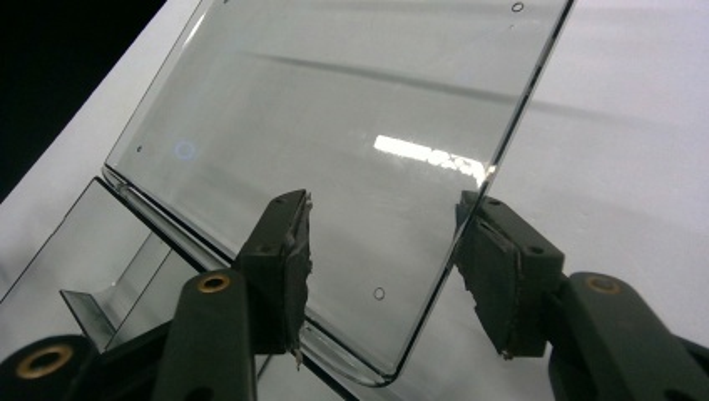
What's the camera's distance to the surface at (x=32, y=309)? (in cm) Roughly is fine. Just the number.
18
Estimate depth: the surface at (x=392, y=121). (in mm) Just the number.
166
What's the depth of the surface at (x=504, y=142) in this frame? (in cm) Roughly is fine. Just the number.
14
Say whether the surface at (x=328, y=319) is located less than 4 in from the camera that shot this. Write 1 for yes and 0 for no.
0
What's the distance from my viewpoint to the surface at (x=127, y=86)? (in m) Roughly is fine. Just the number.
0.32
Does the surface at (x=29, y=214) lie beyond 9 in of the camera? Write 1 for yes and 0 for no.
1
